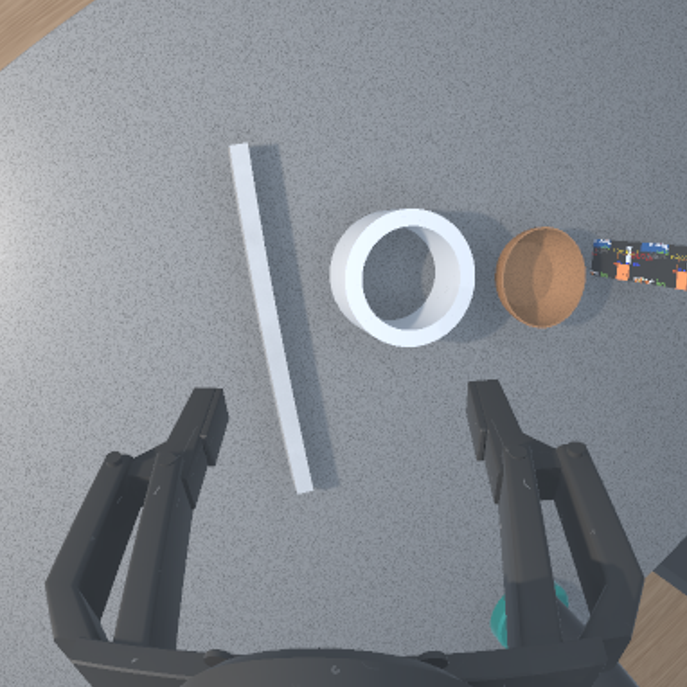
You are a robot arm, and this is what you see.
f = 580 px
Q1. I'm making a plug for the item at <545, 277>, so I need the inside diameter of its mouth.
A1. 3.2 in.

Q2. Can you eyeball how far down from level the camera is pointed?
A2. 72°.

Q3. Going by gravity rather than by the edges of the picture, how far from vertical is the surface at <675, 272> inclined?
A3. 0°.

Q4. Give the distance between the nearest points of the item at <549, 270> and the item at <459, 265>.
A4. 1.2 in.

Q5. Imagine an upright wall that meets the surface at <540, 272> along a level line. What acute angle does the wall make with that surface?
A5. 90°.

